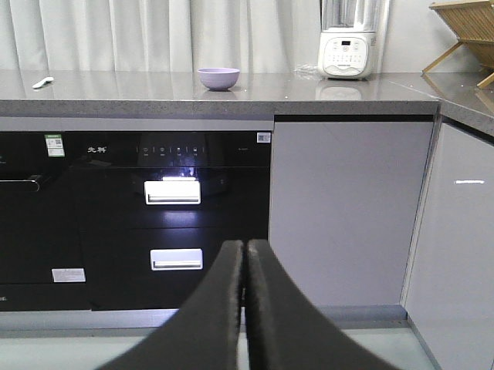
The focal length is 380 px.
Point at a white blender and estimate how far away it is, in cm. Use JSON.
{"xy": [347, 46], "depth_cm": 136.3}
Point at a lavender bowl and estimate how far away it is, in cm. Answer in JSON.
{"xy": [217, 79], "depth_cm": 114.7}
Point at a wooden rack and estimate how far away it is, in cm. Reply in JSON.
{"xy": [468, 18], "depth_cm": 136.5}
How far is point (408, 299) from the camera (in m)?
1.288
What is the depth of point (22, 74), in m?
1.470
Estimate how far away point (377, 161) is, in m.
1.140
